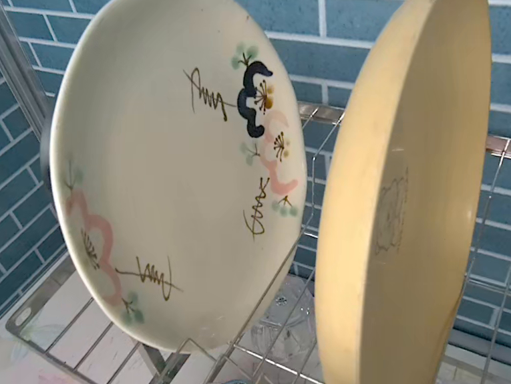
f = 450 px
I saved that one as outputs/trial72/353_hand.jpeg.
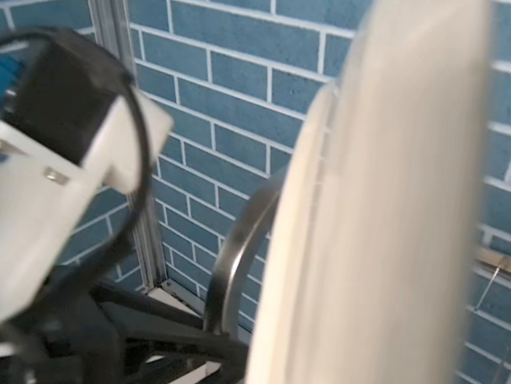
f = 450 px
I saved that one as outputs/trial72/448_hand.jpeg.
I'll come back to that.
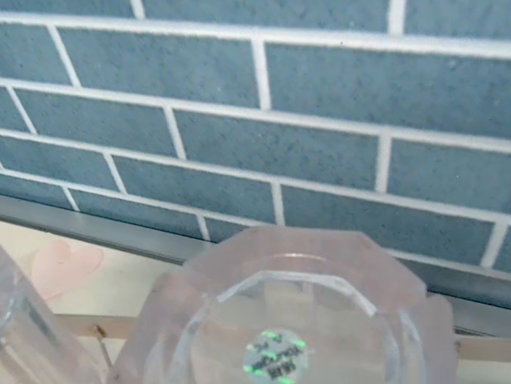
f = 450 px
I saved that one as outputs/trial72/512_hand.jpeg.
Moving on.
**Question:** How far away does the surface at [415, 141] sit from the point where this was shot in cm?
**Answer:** 22.1 centimetres

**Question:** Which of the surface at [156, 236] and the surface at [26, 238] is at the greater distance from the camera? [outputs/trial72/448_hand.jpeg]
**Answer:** the surface at [156, 236]

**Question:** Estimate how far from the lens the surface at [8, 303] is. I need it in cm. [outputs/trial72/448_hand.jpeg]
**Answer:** 13.2 centimetres

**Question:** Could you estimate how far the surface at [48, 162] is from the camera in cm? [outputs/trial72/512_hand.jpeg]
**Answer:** 35.7 centimetres

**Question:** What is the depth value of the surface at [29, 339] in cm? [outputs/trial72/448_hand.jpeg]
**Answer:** 12.6 centimetres

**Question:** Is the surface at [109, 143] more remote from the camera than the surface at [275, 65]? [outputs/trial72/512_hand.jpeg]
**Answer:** yes

